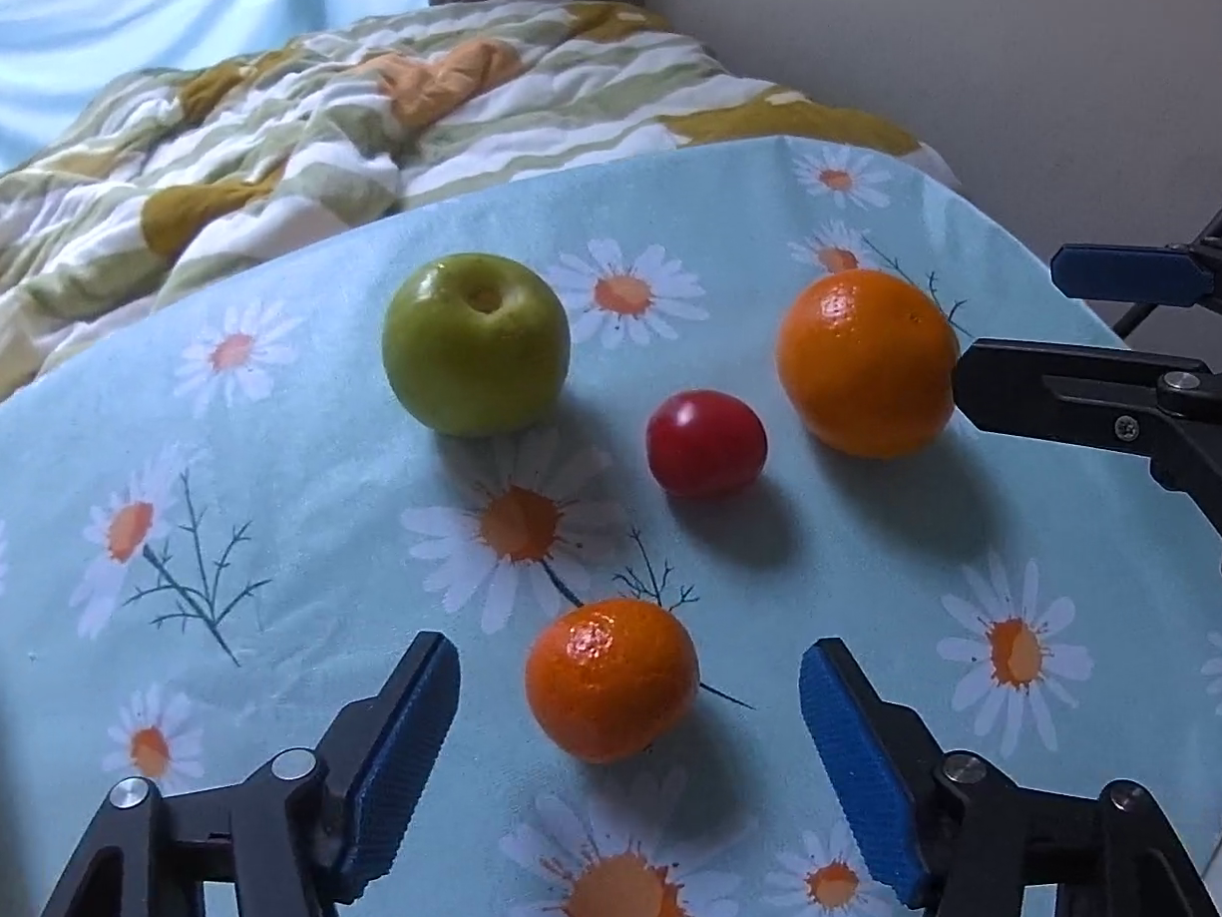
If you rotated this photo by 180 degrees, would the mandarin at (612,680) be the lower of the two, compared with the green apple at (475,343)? No
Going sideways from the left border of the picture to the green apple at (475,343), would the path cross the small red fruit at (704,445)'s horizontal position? No
